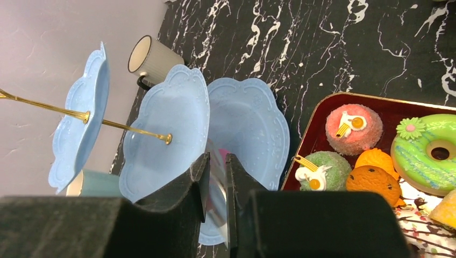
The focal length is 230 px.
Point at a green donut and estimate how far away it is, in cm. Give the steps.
Pixel: (423, 146)
Edge pixels: (423, 116), (423, 191)
Apparent size = 191 - 116 = 75 px
True size: about 6.3 cm
Distance from the camera = focal length * true size / apparent size = 230 * 6.3 / 75 = 19.3 cm
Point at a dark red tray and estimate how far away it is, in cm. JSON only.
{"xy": [394, 109], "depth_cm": 23.3}
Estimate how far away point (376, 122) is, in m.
0.229
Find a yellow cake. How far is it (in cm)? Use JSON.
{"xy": [442, 214], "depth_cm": 16.3}
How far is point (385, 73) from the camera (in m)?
0.258
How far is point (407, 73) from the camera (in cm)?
24.5
